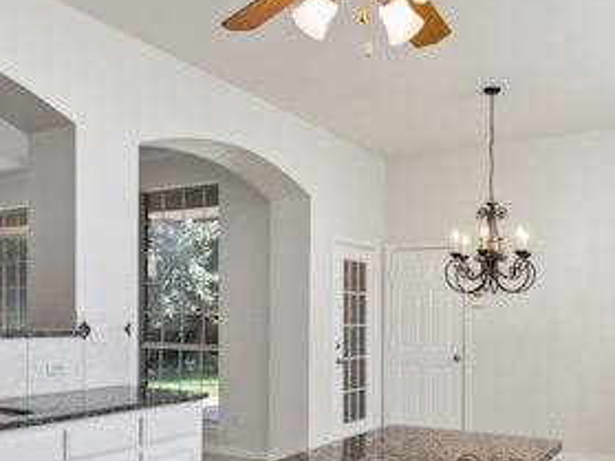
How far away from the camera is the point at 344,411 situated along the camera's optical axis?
6.01 metres

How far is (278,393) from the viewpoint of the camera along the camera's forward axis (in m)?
5.66

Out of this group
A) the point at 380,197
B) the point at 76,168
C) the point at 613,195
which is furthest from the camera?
the point at 380,197

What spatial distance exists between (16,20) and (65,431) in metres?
1.97

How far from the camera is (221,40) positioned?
405 centimetres

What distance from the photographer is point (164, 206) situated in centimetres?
679

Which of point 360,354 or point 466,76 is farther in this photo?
point 360,354

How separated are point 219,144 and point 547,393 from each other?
11.4ft

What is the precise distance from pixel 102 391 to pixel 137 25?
1985 mm

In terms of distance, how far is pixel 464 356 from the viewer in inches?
239

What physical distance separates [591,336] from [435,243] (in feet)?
5.50

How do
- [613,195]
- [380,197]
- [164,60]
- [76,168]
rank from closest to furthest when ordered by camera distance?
[76,168]
[164,60]
[613,195]
[380,197]

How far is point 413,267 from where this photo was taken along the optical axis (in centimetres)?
648

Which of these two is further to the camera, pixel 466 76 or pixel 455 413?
pixel 455 413

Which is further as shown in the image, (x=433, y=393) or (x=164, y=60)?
(x=433, y=393)

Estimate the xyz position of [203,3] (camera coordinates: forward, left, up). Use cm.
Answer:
(361, 51, 112)

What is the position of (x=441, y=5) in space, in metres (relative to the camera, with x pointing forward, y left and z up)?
(3.58, -0.71, 1.14)

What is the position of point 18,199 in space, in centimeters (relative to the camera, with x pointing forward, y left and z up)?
(790, 323, 30)

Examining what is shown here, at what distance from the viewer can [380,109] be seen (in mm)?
5280

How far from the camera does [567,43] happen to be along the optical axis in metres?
3.97

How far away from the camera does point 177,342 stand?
258 inches

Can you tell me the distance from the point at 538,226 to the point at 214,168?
2.98 metres

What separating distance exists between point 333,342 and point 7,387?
307cm
